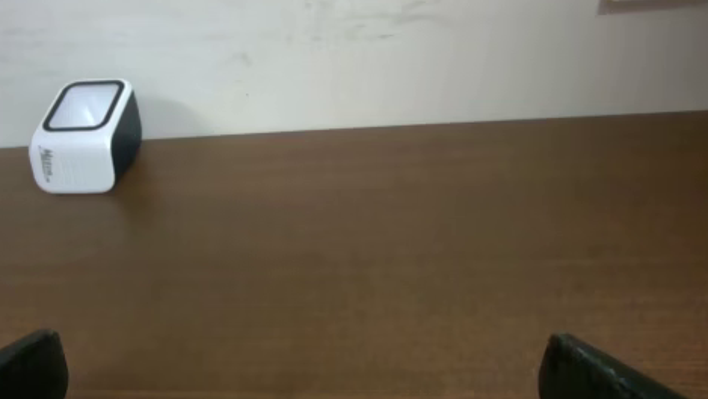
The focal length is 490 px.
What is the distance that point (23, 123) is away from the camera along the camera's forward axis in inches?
23.17

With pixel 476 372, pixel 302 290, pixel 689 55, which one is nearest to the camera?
pixel 476 372

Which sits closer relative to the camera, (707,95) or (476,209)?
(476,209)

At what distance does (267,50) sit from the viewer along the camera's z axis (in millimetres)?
575

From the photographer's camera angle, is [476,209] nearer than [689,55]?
Yes

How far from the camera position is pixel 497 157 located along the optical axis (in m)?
0.559

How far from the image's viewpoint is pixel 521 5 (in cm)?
57.7

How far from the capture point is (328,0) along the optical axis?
552 mm

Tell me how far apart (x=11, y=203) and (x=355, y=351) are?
402mm

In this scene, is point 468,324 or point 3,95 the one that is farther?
point 3,95

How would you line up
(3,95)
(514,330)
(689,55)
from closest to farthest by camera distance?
1. (514,330)
2. (3,95)
3. (689,55)

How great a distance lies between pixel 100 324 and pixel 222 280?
9.3 centimetres

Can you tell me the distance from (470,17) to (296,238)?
0.343m

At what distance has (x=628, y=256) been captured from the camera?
0.411 metres

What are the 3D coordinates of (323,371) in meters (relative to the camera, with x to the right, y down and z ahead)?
(-0.020, 0.106, 0.307)

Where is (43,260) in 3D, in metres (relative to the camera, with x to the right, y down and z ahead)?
(-0.268, 0.053, 0.396)

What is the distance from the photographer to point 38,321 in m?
0.336

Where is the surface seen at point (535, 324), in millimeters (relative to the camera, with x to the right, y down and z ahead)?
(120, 83, 346)

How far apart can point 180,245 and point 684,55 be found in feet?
2.066

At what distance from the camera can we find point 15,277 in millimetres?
378

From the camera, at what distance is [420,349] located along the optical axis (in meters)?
0.324

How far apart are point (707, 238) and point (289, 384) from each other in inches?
14.25

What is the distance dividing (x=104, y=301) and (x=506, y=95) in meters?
0.515
